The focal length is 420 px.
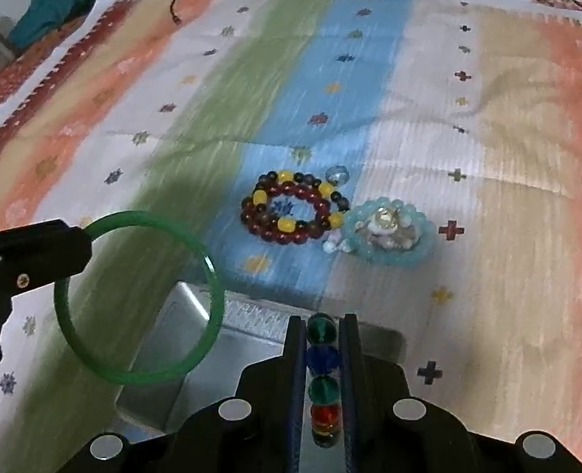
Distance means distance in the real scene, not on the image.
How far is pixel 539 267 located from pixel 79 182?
0.451 meters

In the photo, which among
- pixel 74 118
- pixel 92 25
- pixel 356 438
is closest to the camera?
pixel 356 438

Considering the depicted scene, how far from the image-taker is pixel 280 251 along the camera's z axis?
0.327 meters

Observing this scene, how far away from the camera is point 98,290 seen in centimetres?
32.4

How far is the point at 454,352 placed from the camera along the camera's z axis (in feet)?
0.830

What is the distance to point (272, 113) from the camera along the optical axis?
16.81 inches

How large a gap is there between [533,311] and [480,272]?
0.049 metres

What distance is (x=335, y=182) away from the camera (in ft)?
1.165

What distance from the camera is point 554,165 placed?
1.059ft

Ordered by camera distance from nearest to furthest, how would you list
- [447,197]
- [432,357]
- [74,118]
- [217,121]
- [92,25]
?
1. [432,357]
2. [447,197]
3. [217,121]
4. [74,118]
5. [92,25]

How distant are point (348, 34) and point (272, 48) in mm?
102

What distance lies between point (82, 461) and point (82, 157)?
45.3 cm

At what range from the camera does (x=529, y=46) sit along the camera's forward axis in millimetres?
439

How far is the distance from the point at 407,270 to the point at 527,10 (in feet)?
1.678

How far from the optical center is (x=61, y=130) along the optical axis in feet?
1.586

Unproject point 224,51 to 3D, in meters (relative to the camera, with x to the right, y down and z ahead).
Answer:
(-0.094, -0.250, 0.520)

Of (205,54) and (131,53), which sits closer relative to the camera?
(205,54)

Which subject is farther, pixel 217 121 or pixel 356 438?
pixel 217 121

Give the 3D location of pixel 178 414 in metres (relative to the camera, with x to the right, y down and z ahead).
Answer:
(-0.077, 0.118, 0.253)

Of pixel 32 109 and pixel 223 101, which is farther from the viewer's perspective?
pixel 32 109

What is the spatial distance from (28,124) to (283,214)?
458 mm

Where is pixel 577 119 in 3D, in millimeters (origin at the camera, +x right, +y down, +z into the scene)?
(301, -124, 351)

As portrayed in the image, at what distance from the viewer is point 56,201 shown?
403 millimetres
